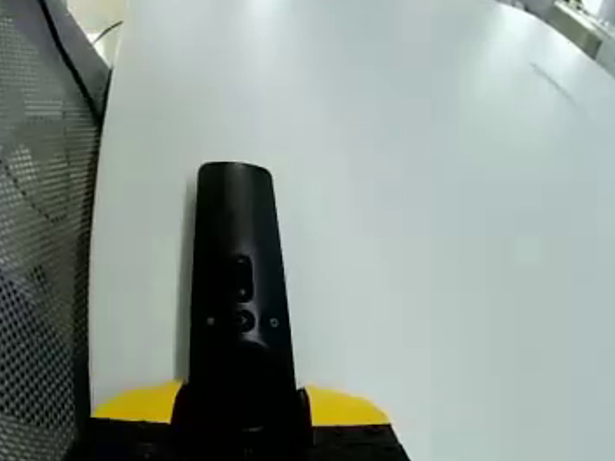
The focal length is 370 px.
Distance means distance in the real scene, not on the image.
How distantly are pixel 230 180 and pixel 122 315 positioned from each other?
7.4cm

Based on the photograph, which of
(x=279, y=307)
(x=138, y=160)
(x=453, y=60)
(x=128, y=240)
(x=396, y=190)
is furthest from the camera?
(x=453, y=60)

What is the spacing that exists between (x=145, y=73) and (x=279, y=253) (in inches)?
7.85

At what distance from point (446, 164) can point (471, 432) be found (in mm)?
170

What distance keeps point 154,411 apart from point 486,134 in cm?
30.1

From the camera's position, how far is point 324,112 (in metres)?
0.250

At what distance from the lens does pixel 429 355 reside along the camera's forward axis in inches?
5.99

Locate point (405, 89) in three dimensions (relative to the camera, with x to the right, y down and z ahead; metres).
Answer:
(0.088, -0.119, 0.295)

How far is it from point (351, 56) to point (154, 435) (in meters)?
0.335

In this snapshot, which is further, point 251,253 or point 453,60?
point 453,60

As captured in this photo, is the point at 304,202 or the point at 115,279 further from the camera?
the point at 304,202

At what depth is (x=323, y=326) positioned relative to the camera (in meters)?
0.153

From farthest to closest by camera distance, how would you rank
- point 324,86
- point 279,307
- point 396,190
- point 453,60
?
point 453,60 → point 324,86 → point 396,190 → point 279,307

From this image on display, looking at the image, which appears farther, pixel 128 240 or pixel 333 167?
pixel 333 167

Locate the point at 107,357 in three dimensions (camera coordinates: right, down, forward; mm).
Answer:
(-76, 52, 123)

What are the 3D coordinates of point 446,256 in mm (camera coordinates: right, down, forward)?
(76, 14, 189)

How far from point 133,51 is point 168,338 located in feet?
0.855

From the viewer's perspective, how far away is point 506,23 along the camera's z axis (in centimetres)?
62.8

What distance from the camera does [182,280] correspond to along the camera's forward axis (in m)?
0.151

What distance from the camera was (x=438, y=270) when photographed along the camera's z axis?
0.182 metres

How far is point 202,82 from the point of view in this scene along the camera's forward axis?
0.250 meters

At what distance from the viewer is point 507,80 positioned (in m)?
0.377

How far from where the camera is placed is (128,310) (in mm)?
137
